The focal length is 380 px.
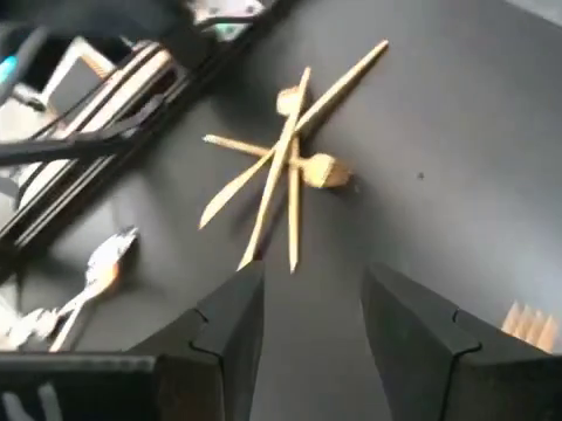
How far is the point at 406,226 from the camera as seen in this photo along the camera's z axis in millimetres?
257

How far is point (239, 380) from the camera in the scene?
2.87 inches

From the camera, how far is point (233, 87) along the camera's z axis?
0.41 m

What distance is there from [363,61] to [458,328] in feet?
0.99

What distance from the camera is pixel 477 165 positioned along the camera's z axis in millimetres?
248

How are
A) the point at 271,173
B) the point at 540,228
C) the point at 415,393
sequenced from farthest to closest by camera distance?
the point at 271,173 > the point at 540,228 > the point at 415,393

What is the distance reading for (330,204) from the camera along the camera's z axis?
294 mm

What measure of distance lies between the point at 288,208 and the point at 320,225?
0.112 ft

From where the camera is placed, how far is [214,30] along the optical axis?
419 mm

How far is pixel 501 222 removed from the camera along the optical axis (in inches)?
8.99

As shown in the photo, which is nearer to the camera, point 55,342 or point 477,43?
point 477,43

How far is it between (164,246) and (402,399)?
326mm

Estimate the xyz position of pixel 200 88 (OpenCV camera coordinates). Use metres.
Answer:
(-0.093, -0.141, 0.439)

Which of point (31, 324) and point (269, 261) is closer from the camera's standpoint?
point (269, 261)

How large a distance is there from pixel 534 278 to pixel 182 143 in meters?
0.35

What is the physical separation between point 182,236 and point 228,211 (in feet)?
0.19

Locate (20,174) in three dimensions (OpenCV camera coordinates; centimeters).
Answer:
(-37.6, -5.1, 53.8)

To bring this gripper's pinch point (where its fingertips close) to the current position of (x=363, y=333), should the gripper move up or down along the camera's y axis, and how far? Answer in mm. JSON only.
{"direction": "down", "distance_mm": 60}

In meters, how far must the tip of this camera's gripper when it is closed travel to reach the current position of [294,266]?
0.18

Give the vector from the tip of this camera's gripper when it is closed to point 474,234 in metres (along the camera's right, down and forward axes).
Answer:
(0.110, -0.004, 0.124)

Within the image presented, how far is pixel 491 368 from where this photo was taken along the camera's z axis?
0.05 m

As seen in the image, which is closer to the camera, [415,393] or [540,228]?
[415,393]

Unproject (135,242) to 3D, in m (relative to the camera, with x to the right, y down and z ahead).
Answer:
(-0.154, 0.034, 0.397)

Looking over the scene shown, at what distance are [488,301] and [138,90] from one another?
0.44m

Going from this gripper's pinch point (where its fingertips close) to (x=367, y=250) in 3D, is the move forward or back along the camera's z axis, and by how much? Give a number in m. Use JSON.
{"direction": "forward", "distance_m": 0.155}

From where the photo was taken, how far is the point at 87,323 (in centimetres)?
38.9

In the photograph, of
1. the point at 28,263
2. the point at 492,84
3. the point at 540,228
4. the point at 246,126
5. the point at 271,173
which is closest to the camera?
the point at 540,228
